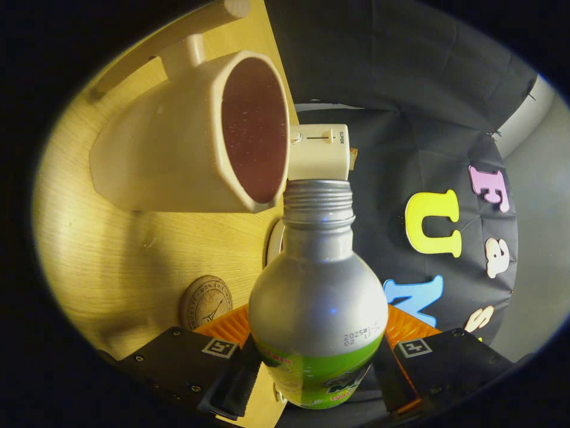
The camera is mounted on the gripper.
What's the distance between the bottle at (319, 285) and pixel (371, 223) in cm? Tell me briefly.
Measured point to point, the bottle at (319, 285) and pixel (371, 223) are 63.9 centimetres apart.

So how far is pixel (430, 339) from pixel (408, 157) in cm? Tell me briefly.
A string stretched from pixel (430, 339) to pixel (408, 157) would measure 84.1 centimetres.

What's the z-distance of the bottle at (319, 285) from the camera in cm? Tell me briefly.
In this image, the depth of the bottle at (319, 285) is roughly 6.9 centimetres.

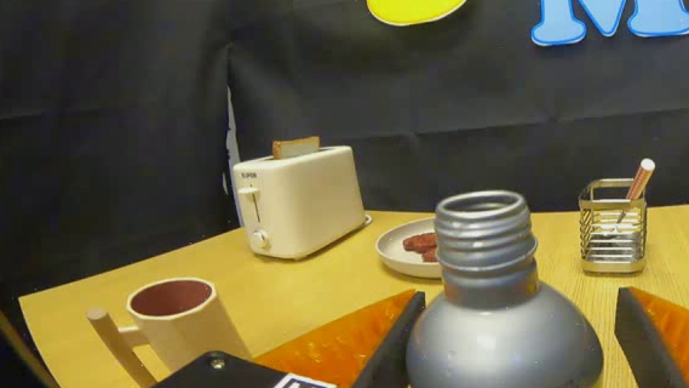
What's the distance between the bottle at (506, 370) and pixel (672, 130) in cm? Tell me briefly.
Measured point to point, the bottle at (506, 370) and pixel (672, 130) are 66.0 centimetres apart.

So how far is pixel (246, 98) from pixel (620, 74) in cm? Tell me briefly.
A string stretched from pixel (246, 98) to pixel (620, 74) would measure 92.6 centimetres.

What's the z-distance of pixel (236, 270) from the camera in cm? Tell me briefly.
In this image, the depth of pixel (236, 270) is roughly 56.0 centimetres.

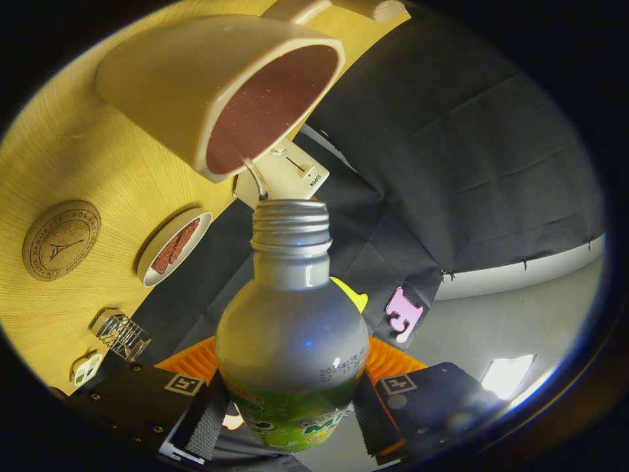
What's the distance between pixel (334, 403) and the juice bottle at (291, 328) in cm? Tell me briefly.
Measured point to point, pixel (334, 403) and the juice bottle at (291, 328) are 5.3 centimetres apart.

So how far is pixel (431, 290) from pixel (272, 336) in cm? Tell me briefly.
A string stretched from pixel (431, 290) to pixel (272, 336) would measure 137.6 centimetres.

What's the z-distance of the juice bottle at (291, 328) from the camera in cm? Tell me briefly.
In this image, the depth of the juice bottle at (291, 328) is roughly 6.6 centimetres.

